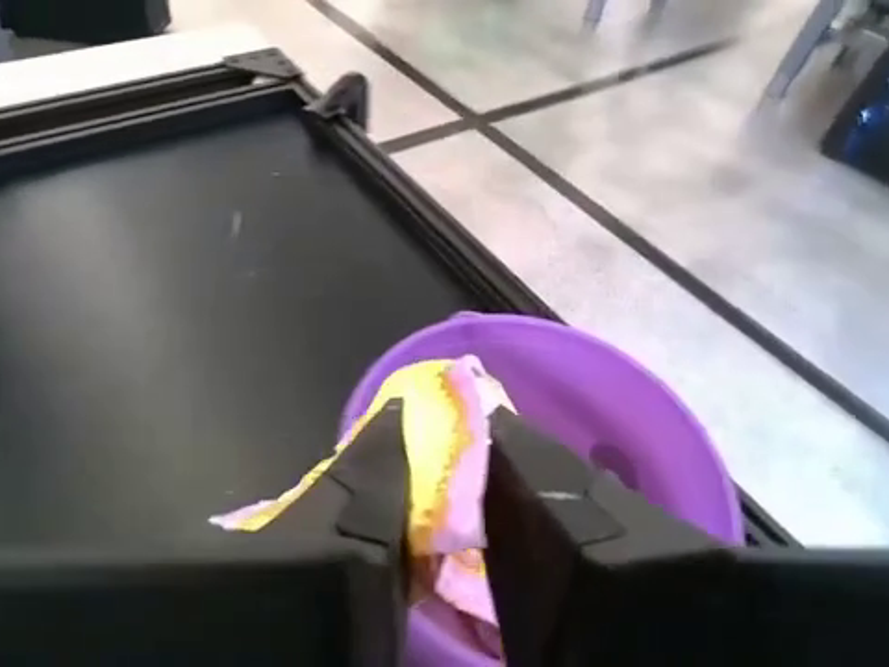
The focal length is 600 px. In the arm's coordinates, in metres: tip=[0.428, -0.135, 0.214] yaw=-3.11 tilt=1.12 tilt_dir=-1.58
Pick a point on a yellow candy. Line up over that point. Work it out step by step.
Yellow candy: at (441, 454)
Where the gripper would land: (437, 432)
Error right in the image ≈ -0.002 m
Error up in the image ≈ -0.015 m
Image right, in the arm's axes = (cos(yaw), sin(yaw)) = (cos(-3.11), sin(-3.11)) = (-1.000, -0.032)
Image up, in the arm's axes = (-sin(yaw), cos(yaw)) = (0.032, -1.000)
Move = error right · image right + error up · image up = -0.002 · (-1.000, -0.032) + (-0.015) · (0.032, -1.000) = (0.002, 0.015) m
New position = tip + move = (0.428, -0.135) + (0.002, 0.015) = (0.430, -0.120) m
Length of the move = √(0.002² + 0.015²) = 0.015 m
Lined up before the move (within 0.02 m)? 0.015 < 0.02, so yes
